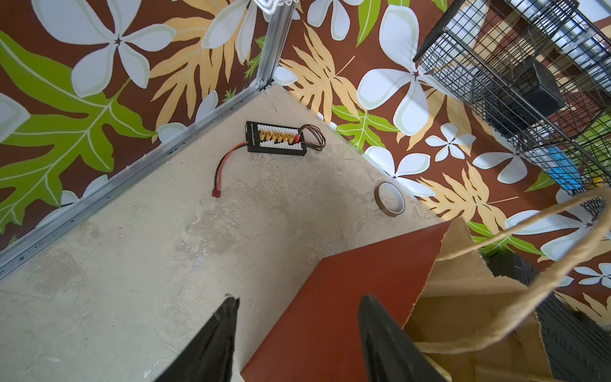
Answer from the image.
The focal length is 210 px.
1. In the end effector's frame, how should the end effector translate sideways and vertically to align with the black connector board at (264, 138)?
It's 8.7 centimetres to the left and 3.7 centimetres down in the gripper's frame.
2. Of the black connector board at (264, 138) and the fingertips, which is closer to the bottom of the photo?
The fingertips are closer to the bottom edge than the black connector board at (264, 138).
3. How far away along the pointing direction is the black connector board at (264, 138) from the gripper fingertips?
Still 41.0 centimetres.
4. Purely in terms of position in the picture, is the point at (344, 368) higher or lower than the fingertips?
The point at (344, 368) is lower in the picture.
